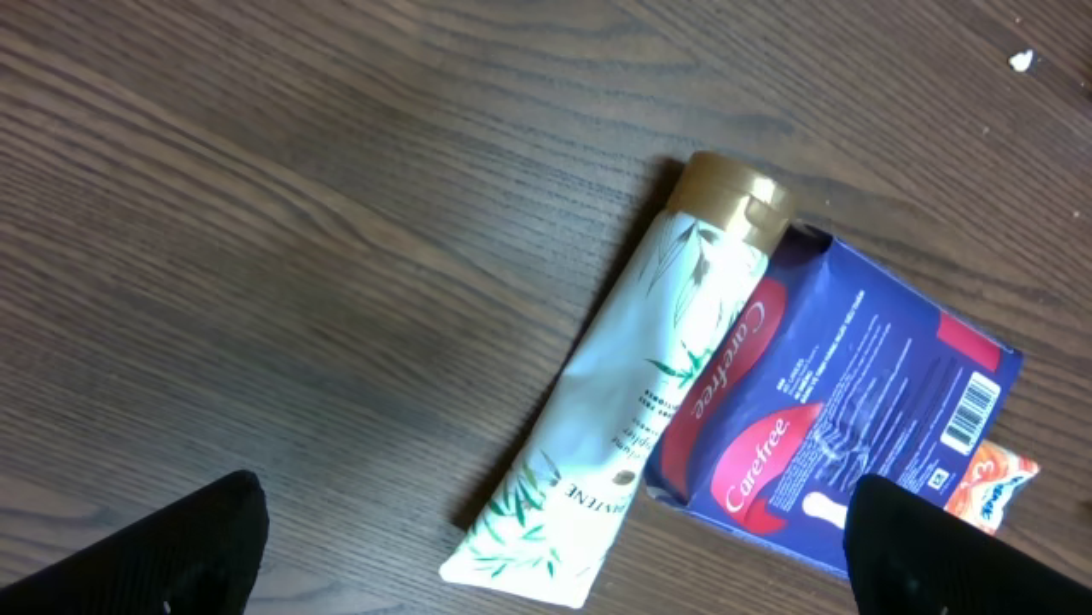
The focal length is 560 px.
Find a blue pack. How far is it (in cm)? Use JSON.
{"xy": [850, 386], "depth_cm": 21.5}
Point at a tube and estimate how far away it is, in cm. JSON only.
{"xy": [529, 554], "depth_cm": 23.8}
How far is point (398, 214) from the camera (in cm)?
23.0
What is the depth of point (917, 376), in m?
0.219
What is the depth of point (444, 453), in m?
0.251
